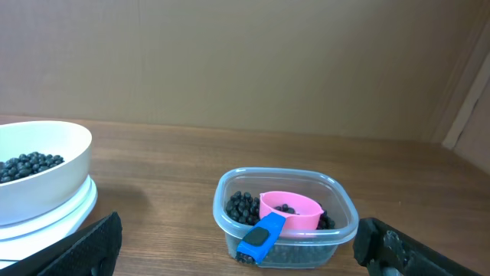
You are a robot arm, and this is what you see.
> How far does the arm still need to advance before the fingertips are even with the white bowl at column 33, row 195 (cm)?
around 13.4 cm
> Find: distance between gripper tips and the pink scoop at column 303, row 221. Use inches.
around 7.5 in
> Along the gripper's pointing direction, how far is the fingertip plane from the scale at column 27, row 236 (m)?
around 0.128 m
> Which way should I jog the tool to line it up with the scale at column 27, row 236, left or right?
left
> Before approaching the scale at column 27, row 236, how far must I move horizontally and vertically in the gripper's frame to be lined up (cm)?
23.8 cm to the left, 14.1 cm down
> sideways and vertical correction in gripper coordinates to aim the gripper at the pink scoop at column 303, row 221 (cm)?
6.4 cm to the right, 12.0 cm down
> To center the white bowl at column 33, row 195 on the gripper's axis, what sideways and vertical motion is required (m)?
0.218 m to the left, 0.089 m down
